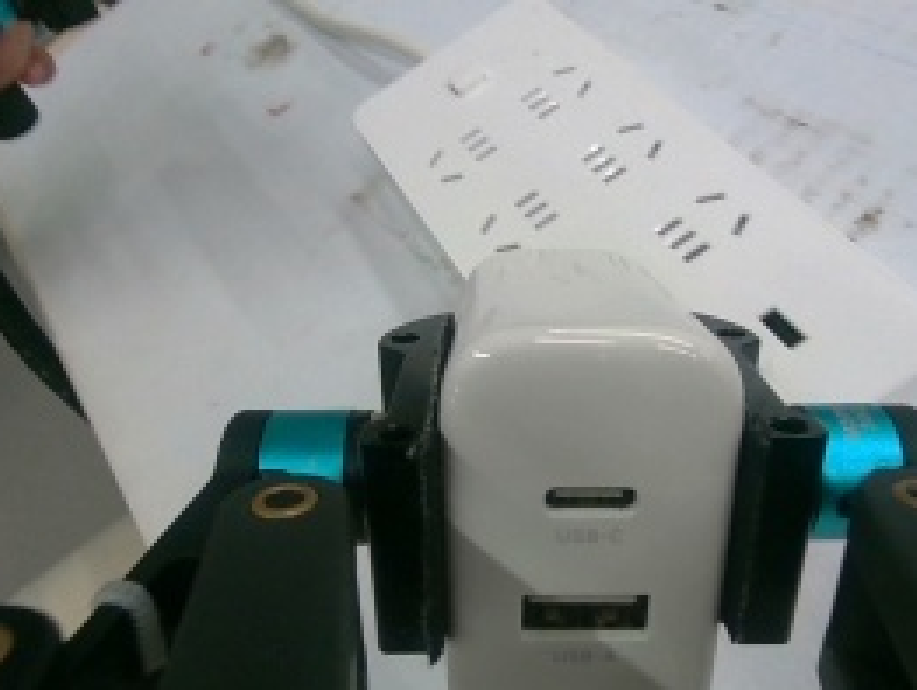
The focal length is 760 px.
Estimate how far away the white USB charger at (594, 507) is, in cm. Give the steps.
Real size ≈ 3.2 cm
Edge pixels: (450, 489), (725, 524)
Size in pixels = √((725 − 450)² + (524 − 489)²) = 277 px
Distance from the camera = focal length × real size / size in pixels = 760 × 3.2 / 277 = 8.8 cm
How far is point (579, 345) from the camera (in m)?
0.080
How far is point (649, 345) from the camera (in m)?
0.080
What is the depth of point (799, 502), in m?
0.085
